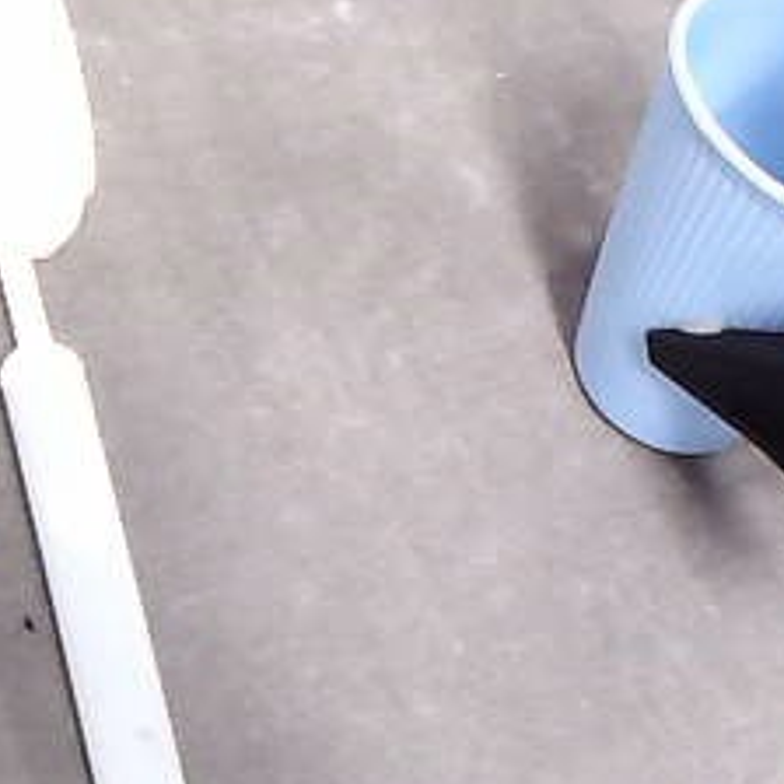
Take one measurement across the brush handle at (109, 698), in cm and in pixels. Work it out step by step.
Real size ≈ 1.9 cm
Edges: (74, 707), (159, 687)
Apparent size = √((159 - 74)² + (707 - 687)²) = 87 px
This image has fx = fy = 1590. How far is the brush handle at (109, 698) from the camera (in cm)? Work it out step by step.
Distance = focal length · real size / apparent size = 1590 · 1.9 / 87 = 34.7 cm
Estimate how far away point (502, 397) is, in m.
0.442
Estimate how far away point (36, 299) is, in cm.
38.4
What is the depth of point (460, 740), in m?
0.392
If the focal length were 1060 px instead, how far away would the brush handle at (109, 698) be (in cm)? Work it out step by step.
Distance = focal length · real size / apparent size = 1060 · 1.9 / 87 = 23.1 cm
